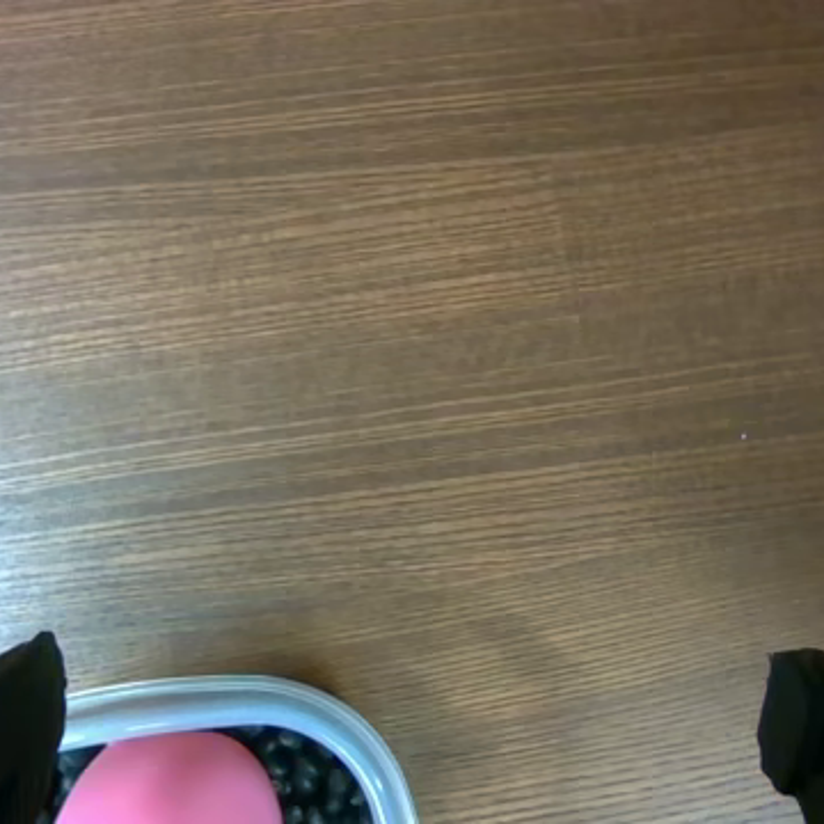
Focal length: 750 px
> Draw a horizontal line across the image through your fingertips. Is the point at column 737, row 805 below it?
Yes.
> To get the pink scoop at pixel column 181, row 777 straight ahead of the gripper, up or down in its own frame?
Down.
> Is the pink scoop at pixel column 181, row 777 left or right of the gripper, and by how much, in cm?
6.7 centimetres left.
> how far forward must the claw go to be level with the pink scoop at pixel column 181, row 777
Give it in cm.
Approximately 7.0 centimetres.
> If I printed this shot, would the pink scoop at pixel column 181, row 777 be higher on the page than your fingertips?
No.
